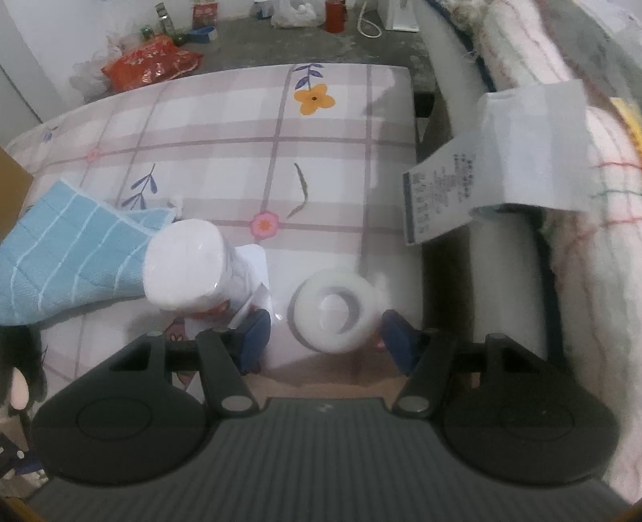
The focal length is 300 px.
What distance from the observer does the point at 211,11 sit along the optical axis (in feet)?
3.497

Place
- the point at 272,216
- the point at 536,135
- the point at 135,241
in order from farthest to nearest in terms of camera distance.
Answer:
1. the point at 272,216
2. the point at 135,241
3. the point at 536,135

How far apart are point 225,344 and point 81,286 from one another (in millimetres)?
138

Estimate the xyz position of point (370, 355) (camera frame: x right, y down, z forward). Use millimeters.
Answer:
(26, 64, 168)

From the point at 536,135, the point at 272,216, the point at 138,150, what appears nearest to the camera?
the point at 536,135

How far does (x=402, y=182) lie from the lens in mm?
207

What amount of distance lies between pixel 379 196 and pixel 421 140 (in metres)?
0.062

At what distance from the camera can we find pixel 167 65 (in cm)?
89.4

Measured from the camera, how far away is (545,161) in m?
0.082

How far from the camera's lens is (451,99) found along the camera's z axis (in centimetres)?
16.3

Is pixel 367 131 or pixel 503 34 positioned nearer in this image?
pixel 503 34

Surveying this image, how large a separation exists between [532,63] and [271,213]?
185 mm

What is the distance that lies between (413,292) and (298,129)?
151 millimetres

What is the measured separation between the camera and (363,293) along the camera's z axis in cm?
17.4

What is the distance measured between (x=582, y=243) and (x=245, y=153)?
8.85 inches

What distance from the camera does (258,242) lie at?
7.91 inches

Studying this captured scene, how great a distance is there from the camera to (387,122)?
0.733 ft

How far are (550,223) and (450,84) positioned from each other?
0.127 meters

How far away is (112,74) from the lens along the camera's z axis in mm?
811

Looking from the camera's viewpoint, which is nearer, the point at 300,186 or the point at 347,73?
the point at 300,186

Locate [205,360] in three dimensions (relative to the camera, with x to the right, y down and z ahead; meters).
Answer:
(-0.033, 0.031, 0.072)

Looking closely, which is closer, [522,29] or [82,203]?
[522,29]

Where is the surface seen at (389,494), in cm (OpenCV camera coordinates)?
(1.0, 3.9, 3.5)
